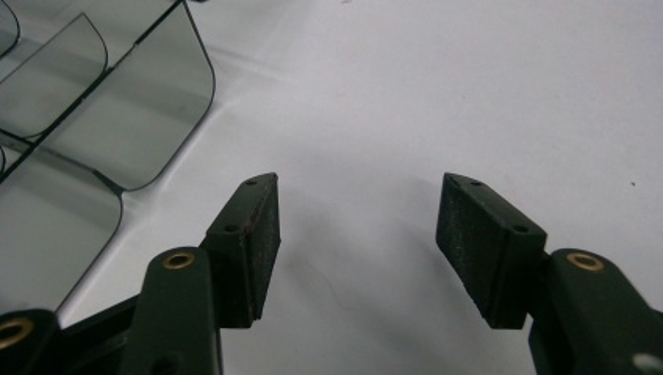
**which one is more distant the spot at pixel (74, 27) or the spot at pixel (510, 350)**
The spot at pixel (74, 27)

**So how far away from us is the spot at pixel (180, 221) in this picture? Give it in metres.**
0.121m

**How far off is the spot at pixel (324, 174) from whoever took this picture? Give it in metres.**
0.127m

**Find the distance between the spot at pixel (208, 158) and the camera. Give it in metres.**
0.133m

